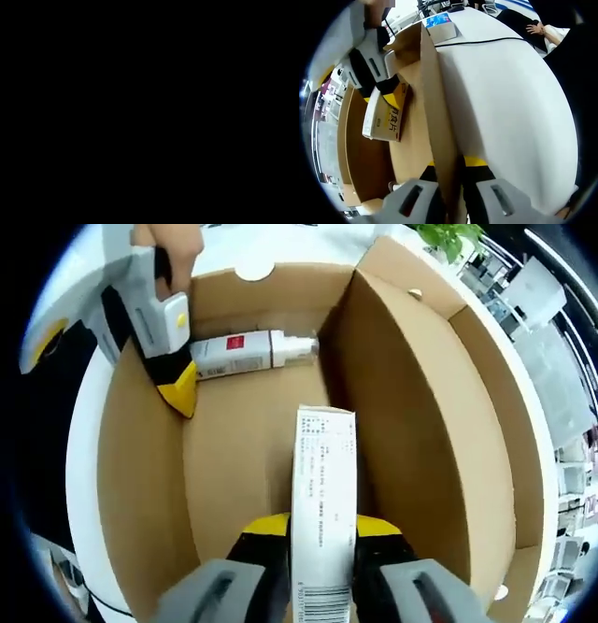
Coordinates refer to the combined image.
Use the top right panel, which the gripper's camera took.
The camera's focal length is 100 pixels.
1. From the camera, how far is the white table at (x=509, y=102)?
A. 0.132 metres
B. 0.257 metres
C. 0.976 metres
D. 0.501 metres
A
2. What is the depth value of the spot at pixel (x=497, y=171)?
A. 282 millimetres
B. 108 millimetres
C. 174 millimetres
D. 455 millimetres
B
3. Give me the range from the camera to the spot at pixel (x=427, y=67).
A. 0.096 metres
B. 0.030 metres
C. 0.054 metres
A
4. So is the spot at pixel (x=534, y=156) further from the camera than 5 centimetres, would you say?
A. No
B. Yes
B
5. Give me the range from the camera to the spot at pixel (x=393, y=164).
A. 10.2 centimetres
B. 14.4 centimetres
B
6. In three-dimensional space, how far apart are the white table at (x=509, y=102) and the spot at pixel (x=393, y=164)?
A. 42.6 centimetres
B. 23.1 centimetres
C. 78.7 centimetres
B
